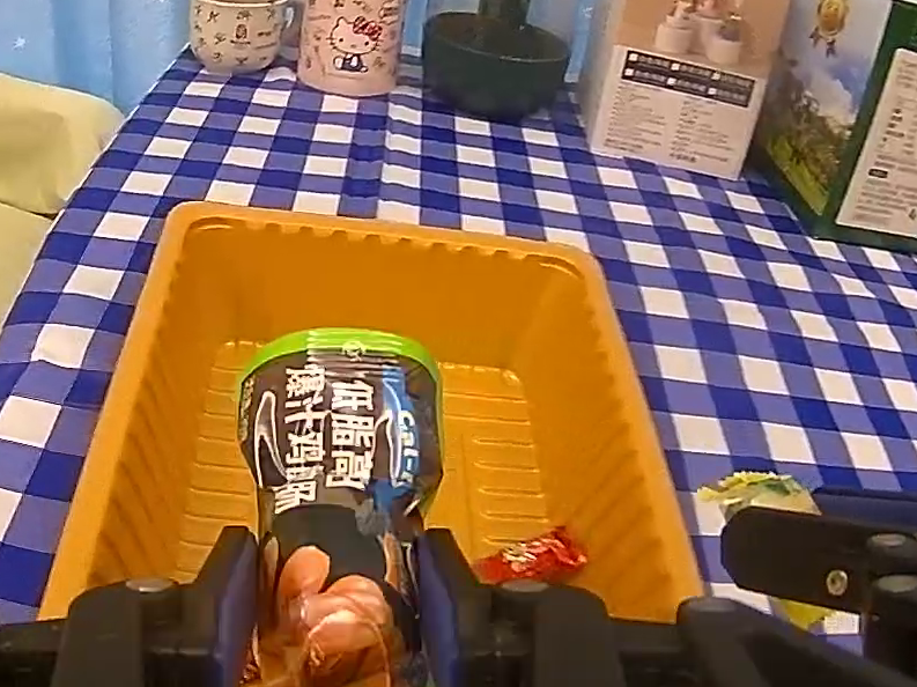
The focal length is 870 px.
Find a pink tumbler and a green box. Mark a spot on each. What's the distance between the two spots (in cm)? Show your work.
Pink tumbler: pixel (360, 6), depth ≈ 67.1 cm
Green box: pixel (880, 81), depth ≈ 52.4 cm
Difference in the image plane ≈ 38.9 cm
Depth difference = 67.1 − 52.4 = 14.7 cm
Straight-line distance = √(difference in the image plane² + depth difference²) = √(38.9² + 14.7²) = 41.6 cm
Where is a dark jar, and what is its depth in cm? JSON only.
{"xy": [507, 14], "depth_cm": 68.0}
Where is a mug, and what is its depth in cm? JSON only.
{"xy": [238, 26], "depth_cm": 69.1}
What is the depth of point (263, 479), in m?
0.173
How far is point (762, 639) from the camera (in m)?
0.083
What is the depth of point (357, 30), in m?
0.682
